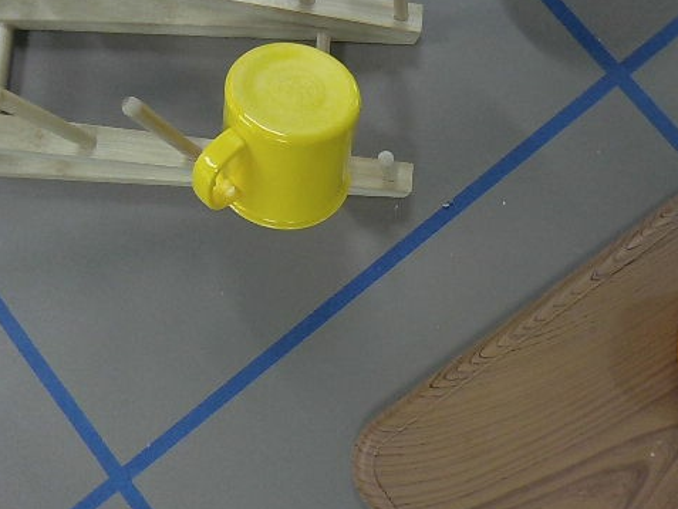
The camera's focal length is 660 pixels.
- the point at (427, 104) camera depth: 419 mm
- sensor-to-point at (178, 449) distance: 412 mm
- the point at (182, 179) z distance from camera: 416 mm
- the point at (655, 442) observed depth: 366 mm
- camera range to the point at (77, 285): 432 mm
